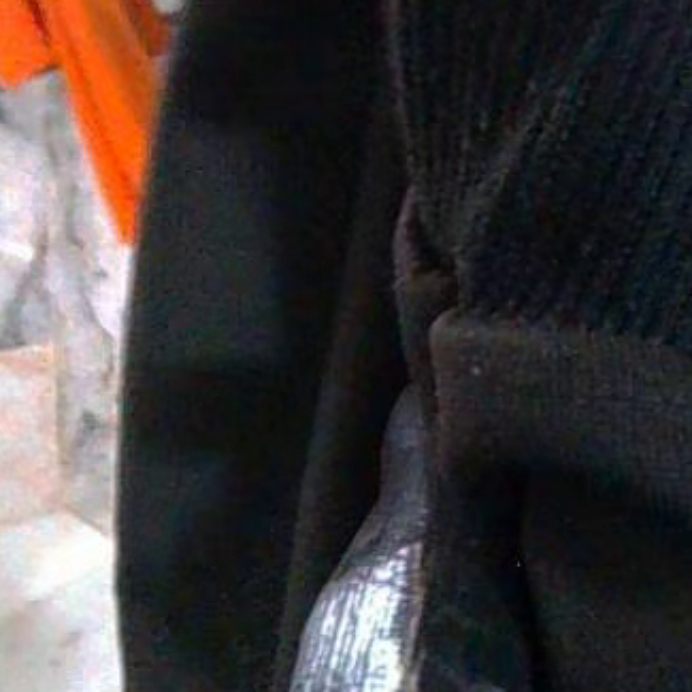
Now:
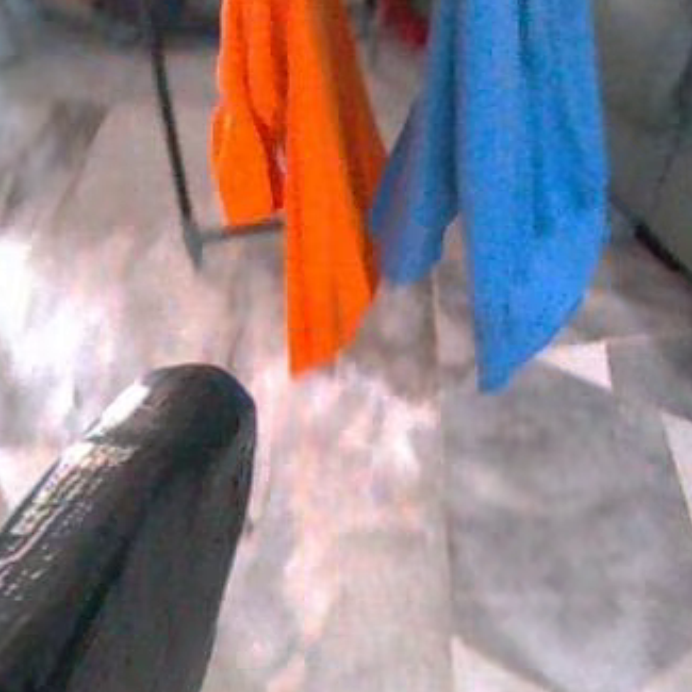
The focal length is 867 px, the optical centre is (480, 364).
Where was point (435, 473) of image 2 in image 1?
hidden
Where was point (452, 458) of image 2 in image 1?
hidden
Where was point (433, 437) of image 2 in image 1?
hidden
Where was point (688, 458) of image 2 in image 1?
hidden
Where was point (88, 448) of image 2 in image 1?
on the gripper
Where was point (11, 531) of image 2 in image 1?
on the gripper
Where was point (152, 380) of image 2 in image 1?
on the gripper
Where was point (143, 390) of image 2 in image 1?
on the gripper
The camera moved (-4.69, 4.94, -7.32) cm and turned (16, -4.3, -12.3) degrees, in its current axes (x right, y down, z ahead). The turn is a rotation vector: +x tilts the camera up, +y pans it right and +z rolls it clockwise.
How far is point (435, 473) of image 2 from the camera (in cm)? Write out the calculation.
In image 1: hidden, so can't triangulate
Depth by eye ~ 99.7 cm
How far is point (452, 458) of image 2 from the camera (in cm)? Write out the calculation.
In image 1: hidden, so can't triangulate
Depth by eye ~ 102.0 cm
